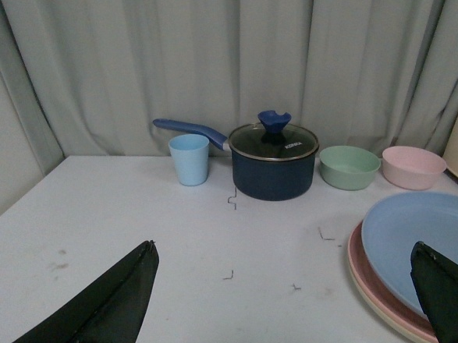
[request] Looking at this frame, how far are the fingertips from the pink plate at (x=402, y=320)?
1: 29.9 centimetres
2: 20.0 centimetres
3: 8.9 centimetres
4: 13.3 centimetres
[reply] 1
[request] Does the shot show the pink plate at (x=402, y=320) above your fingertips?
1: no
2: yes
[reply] 1
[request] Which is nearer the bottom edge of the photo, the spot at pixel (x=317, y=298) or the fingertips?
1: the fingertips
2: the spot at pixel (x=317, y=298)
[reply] 2
